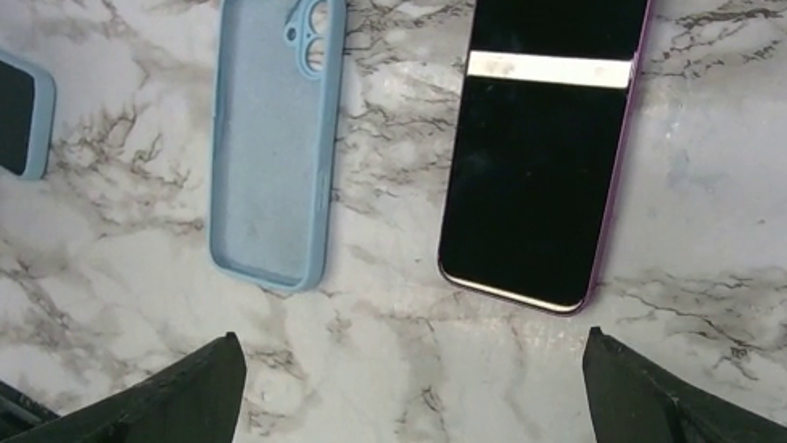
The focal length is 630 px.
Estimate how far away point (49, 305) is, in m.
0.444
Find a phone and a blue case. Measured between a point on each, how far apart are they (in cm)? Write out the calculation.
Phone: at (557, 33), depth ≈ 24.2 cm
Blue case: at (276, 105), depth ≈ 32.0 cm
Offset in the image plane ≈ 12.9 cm
Depth offset = 32.0 - 24.2 = 7.8 cm
Total distance = √(offset in the image plane² + depth offset²) = √(12.9² + 7.8²) = 15.1 cm
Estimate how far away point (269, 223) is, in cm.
33.1
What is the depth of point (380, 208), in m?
0.301
